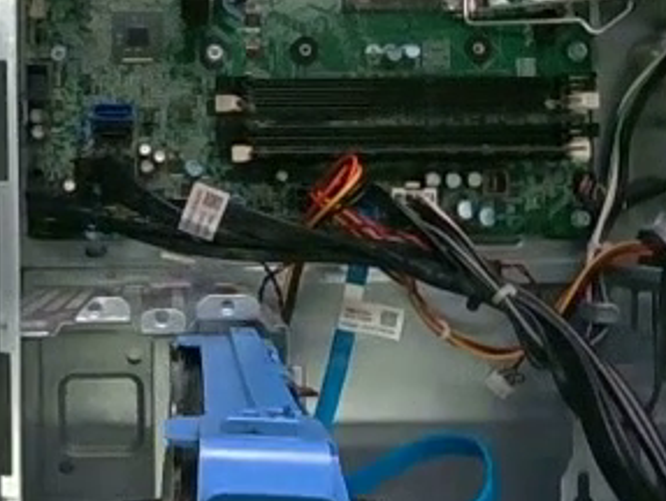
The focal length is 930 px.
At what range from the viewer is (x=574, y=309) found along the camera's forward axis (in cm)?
40.0

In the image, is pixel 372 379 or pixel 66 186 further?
pixel 372 379

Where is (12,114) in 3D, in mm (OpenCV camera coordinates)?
(-83, -35, 229)

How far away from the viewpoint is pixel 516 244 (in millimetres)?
416

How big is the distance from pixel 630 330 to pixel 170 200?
0.185 meters

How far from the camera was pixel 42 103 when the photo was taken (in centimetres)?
37.1

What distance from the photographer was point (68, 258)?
0.389 meters

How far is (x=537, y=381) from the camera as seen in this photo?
1.422 feet

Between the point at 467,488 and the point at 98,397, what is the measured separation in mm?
169

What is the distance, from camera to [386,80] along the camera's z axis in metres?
0.394

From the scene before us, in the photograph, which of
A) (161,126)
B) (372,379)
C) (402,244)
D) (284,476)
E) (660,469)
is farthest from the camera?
(372,379)

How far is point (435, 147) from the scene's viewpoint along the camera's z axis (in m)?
0.397

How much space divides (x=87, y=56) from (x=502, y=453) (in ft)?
0.831

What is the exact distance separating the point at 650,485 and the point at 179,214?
0.572 ft

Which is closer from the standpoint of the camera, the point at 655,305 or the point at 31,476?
the point at 655,305

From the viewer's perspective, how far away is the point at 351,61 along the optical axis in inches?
15.62

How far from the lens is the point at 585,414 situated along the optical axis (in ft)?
1.064

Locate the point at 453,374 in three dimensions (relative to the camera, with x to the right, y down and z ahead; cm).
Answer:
(5.2, 5.4, 42.7)

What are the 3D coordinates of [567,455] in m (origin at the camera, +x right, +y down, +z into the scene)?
(0.102, 0.091, 0.438)

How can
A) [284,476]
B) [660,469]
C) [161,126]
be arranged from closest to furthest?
[284,476] < [660,469] < [161,126]

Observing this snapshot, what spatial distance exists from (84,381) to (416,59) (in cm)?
20.0

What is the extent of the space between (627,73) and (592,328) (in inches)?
4.59

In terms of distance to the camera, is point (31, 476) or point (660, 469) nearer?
point (660, 469)
